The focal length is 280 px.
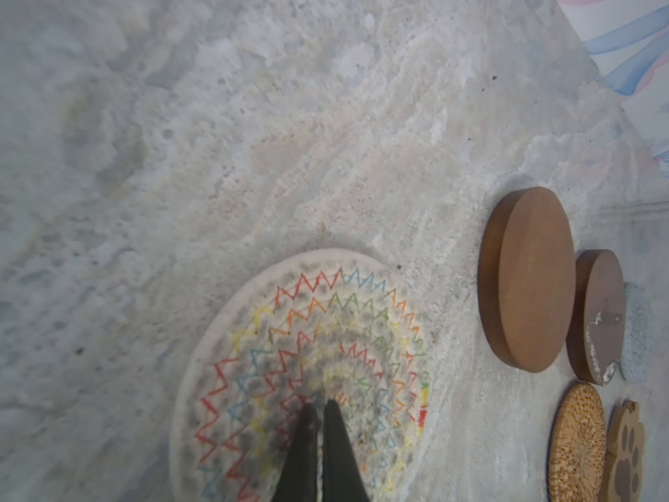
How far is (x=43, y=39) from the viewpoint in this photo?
6.3 centimetres

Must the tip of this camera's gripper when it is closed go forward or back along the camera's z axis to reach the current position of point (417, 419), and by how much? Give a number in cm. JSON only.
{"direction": "forward", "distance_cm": 3.8}

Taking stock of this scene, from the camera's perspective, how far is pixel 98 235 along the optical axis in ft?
0.22

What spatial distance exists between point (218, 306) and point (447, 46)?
164 millimetres

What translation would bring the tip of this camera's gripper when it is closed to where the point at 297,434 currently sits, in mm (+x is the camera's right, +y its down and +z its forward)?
(-3, -5, -16)

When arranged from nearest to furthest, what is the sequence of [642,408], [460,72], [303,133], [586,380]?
[303,133] < [460,72] < [586,380] < [642,408]

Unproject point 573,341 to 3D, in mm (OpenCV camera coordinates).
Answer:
(189, 68, 237)

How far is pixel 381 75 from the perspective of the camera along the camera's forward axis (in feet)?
0.41

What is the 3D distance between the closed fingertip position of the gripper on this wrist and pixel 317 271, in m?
0.05

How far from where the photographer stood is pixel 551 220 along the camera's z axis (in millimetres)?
197

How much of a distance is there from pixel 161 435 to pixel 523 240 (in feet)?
0.64

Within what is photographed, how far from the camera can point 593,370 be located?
24.2 centimetres

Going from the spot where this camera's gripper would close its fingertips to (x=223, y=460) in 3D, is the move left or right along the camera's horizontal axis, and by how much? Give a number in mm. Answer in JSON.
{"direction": "left", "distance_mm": 27}

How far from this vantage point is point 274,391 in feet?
0.30

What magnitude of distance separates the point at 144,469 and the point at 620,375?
0.44 m

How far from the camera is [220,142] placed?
86mm

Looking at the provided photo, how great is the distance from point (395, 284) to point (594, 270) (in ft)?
0.72

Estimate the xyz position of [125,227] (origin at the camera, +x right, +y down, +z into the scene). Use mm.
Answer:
(-56, -6, 72)

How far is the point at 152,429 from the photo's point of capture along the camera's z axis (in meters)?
0.07

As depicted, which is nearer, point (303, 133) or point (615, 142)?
point (303, 133)

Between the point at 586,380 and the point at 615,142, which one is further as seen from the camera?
the point at 615,142

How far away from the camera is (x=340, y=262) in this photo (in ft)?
0.35

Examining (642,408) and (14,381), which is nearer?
(14,381)

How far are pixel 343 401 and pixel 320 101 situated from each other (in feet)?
0.35

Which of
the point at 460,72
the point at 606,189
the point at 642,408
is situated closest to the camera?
the point at 460,72

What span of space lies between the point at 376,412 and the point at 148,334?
0.09 meters

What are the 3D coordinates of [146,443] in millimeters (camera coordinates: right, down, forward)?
(-52, 50, 73)
